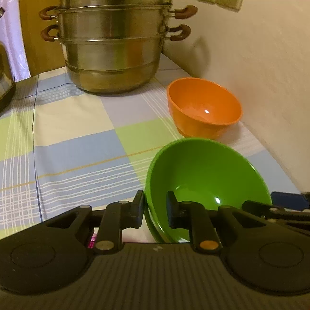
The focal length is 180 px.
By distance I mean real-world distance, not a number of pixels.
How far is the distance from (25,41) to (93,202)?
0.54m

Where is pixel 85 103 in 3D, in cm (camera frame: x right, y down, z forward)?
(-16.6, -12.3, 38.7)

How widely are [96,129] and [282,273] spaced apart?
0.35 meters

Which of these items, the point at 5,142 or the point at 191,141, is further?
the point at 5,142

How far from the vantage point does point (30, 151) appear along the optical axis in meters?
0.29

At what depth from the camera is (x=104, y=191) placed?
26.4 cm

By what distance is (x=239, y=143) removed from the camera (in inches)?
14.12

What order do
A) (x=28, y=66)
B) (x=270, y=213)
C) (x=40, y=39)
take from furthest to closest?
(x=28, y=66), (x=40, y=39), (x=270, y=213)

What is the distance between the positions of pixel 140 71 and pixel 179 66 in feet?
0.85

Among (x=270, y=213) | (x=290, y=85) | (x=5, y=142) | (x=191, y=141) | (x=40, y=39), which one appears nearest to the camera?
(x=270, y=213)

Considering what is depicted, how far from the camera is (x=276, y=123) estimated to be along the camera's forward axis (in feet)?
1.06

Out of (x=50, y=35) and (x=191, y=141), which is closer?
(x=191, y=141)

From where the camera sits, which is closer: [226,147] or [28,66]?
[226,147]

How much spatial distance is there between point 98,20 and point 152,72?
19.7 cm

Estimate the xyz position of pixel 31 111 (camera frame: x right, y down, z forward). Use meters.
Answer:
(-0.309, -0.107, 0.356)

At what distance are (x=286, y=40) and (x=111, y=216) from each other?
16.05 inches

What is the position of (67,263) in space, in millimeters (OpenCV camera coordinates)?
(-30, 37, 47)

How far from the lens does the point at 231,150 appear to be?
0.682 ft

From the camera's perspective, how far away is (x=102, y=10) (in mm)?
242

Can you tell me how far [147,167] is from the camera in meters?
0.30

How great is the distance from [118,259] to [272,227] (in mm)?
66

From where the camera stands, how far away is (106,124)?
13.84 inches

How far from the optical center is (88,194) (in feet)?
0.84
